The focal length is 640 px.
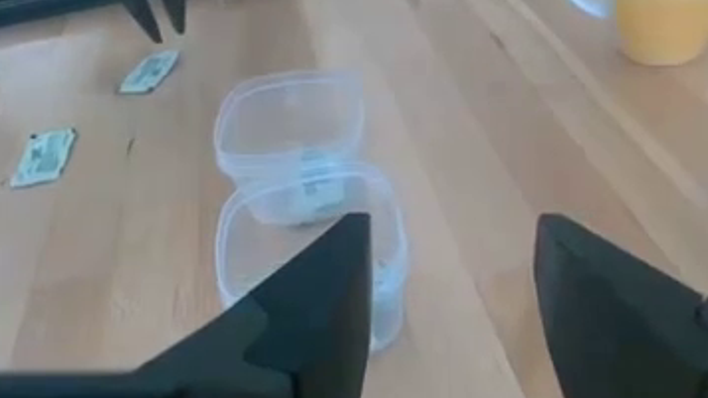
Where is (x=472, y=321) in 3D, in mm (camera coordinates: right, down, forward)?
(58, 59, 312)

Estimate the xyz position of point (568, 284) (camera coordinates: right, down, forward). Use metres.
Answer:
(0.030, 0.012, 0.089)

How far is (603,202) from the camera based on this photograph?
0.355 m

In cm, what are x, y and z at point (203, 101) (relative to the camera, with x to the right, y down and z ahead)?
(-12.0, -7.9, 51.5)

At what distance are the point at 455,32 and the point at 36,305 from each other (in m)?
0.370

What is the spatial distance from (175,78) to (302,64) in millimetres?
112

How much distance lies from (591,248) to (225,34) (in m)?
0.566

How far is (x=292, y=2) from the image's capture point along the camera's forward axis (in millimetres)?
639

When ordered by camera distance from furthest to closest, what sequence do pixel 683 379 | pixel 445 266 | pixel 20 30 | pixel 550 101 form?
1. pixel 20 30
2. pixel 550 101
3. pixel 445 266
4. pixel 683 379

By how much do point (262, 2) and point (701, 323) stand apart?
63.7cm

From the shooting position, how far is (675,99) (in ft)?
1.359

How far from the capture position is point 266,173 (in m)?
0.337

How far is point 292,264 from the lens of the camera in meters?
0.084

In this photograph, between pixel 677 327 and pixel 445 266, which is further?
pixel 445 266

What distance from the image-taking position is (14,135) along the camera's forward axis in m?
0.522

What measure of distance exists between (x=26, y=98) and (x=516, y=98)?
423 mm

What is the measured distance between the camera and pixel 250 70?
0.543 meters

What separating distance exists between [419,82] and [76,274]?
26.9 centimetres

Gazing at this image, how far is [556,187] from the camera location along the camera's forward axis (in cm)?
37.1

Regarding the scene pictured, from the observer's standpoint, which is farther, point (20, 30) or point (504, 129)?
point (20, 30)

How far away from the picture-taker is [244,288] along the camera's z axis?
1.152 feet

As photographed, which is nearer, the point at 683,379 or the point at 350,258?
the point at 683,379

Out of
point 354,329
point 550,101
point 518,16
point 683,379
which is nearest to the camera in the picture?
point 683,379
